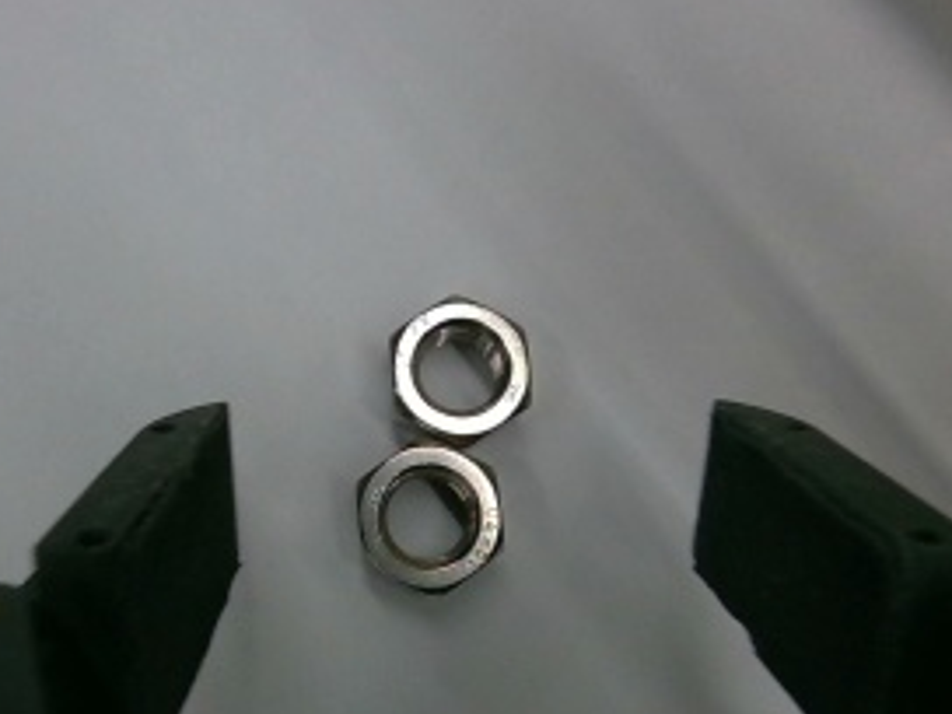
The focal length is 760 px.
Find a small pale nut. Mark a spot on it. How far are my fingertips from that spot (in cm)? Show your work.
Where the fingertips would meet: pixel (464, 450), depth: about 11.2 cm
Small pale nut: pixel (460, 327), depth: about 12.2 cm
Forward = object depth - fingertip depth = 12.2 - 11.2 = 1.0 cm
Right of the fingertips: about 0.0 cm
Down from the fingertips: about -1.9 cm
Distance = sqrt(forward^2 + right^2 + down^2) = sqrt(1.0^2 + 0.0^2 + (-1.9)^2) = 2.1 cm
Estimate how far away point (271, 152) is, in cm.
13.2
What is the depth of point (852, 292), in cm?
13.1
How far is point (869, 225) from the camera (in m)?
0.133
